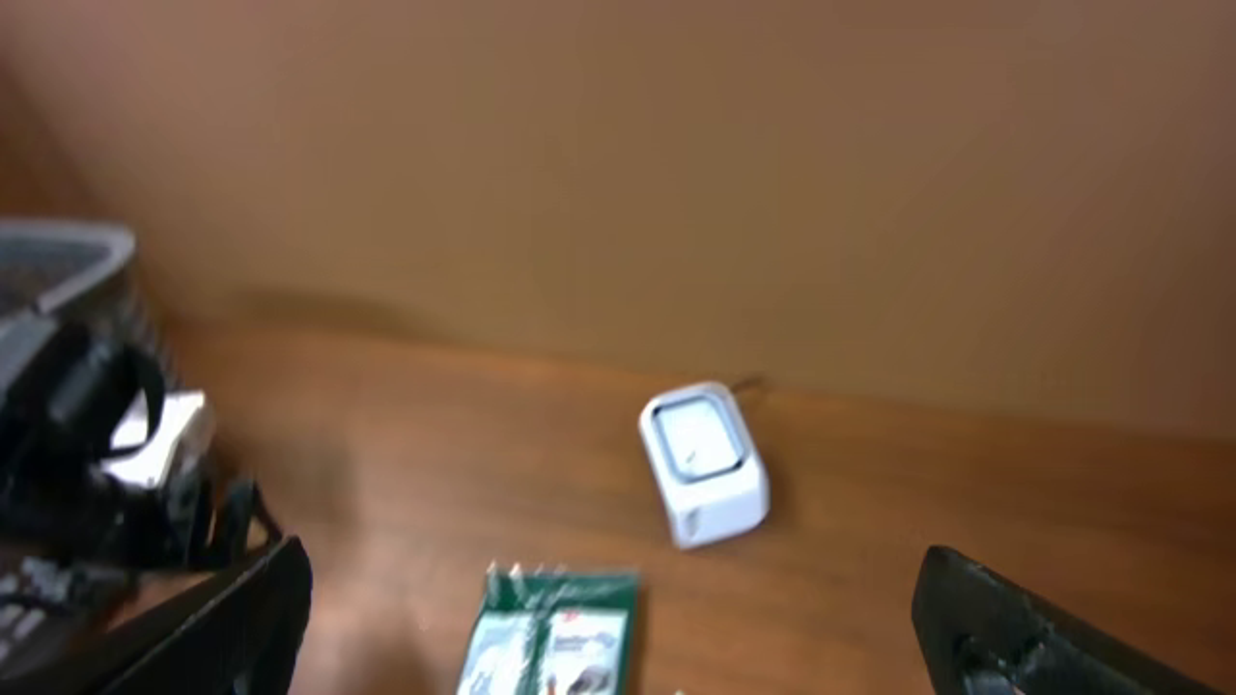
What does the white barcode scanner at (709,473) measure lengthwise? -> 14.0 cm.
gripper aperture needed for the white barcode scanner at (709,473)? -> I'd say 9.6 cm.
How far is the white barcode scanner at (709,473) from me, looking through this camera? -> Close to 55.8 cm.
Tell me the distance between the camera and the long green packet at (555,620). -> Roughly 51.6 cm.
